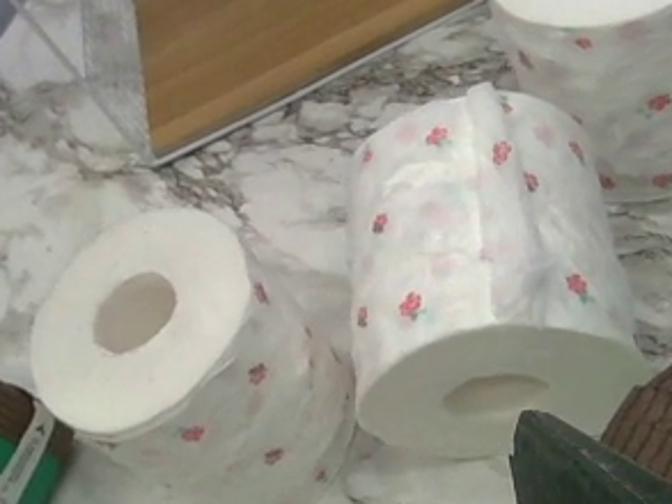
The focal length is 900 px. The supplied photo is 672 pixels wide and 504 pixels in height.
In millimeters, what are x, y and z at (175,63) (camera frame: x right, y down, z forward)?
(-114, -133, 642)

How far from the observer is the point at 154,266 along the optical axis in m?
0.380

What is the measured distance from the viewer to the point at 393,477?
16.07 inches

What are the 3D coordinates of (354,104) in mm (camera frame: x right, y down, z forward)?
(10, -90, 561)

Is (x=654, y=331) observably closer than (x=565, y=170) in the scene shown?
No

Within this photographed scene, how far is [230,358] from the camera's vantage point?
1.122 ft

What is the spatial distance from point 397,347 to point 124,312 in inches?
4.90

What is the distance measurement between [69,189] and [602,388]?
0.420 m

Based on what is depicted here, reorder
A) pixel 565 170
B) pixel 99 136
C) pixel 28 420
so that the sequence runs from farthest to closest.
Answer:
pixel 99 136 > pixel 28 420 > pixel 565 170

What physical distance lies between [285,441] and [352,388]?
0.061m

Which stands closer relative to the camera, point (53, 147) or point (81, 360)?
point (81, 360)

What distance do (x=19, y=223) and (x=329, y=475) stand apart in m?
0.339

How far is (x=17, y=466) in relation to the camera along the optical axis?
1.427ft

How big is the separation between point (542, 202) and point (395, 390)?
0.293 feet

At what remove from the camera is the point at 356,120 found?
552mm

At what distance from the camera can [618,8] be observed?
1.165 ft

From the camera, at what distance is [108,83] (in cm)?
68.6

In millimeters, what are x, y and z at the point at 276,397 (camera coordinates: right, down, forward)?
(-25, 61, 370)

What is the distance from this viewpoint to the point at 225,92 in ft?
1.963

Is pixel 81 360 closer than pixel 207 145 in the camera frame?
Yes

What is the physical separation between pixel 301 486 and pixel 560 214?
168mm

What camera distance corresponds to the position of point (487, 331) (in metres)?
0.311

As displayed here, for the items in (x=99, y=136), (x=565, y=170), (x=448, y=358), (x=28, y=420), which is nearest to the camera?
(x=448, y=358)
